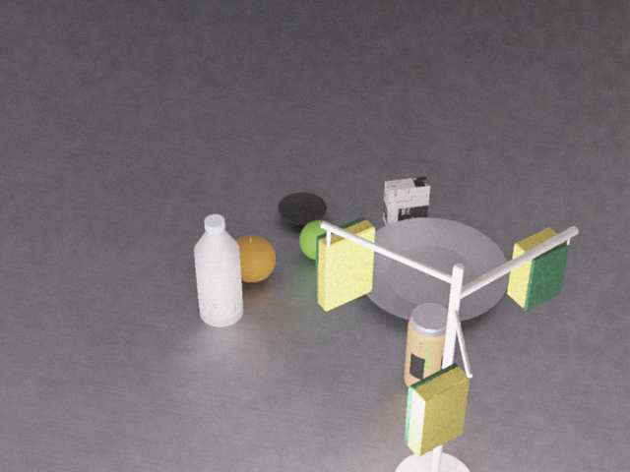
Is the camera closer to the bottle at [219, 274] than to the sponge at [344, 265]? Reply YES or NO.
Answer:
NO
Is the camera closer to the jar at [425, 341] than to the plate at [440, 254]? Reply YES or NO.
Answer:
YES
Is the camera closer to the spot at [404, 467] than to the spot at [441, 257]? Reply YES or NO.
Answer:
YES
please estimate depth for the spot at [322, 208]
[m]
Answer:
It's about 2.02 meters away.
Give me the direct distance from the bottle at [219, 274] to the sponge at [344, 265]. [m]
Answer:
Estimated: 0.37 meters.
